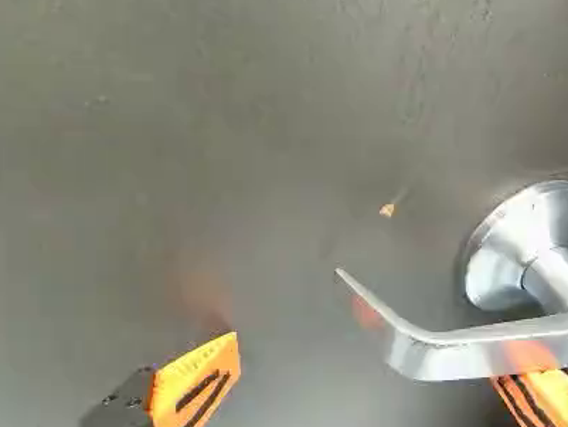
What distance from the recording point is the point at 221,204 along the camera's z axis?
0.22 metres

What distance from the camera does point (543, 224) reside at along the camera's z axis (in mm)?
229

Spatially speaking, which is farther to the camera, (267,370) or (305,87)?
(267,370)

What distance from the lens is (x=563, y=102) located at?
20.3 cm

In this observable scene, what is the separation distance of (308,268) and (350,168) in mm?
78

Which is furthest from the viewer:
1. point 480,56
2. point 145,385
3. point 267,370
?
point 267,370

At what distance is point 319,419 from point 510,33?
0.34 metres

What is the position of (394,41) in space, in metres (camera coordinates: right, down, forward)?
(0.060, -0.092, 0.189)

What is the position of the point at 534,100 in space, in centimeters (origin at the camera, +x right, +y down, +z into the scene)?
(16.1, -7.5, 20.2)

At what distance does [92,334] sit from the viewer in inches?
9.94

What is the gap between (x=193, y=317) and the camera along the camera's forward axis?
253 millimetres

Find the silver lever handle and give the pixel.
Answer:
[458, 351]

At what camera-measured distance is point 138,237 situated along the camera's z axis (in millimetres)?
226

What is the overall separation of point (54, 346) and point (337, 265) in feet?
0.66

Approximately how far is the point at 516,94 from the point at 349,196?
12.4 cm

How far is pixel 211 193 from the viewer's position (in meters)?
0.22

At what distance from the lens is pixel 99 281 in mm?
237

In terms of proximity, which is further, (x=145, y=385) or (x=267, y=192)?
(x=267, y=192)
